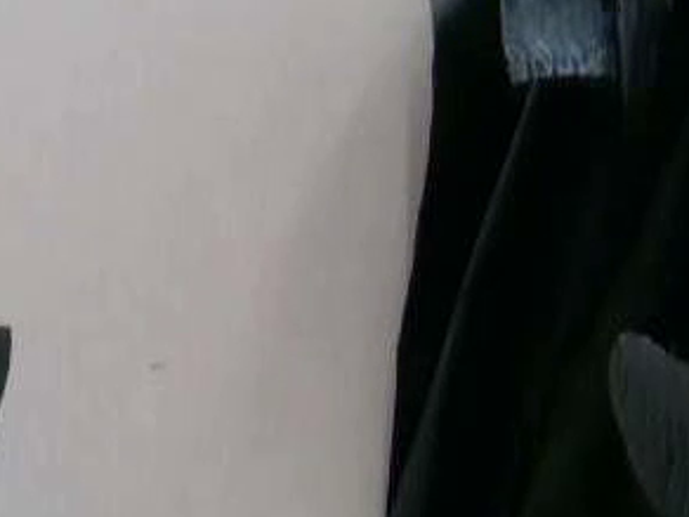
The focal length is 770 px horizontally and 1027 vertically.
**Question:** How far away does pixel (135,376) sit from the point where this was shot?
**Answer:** Somewhere near 50.3 cm.

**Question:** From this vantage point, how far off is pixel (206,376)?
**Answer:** It's 50.9 cm away.

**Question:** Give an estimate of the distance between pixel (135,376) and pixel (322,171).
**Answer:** The distance is about 16.1 cm.

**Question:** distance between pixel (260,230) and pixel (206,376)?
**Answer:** They're about 8.3 cm apart.

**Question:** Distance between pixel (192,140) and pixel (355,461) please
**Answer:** It comes to 19.6 cm.

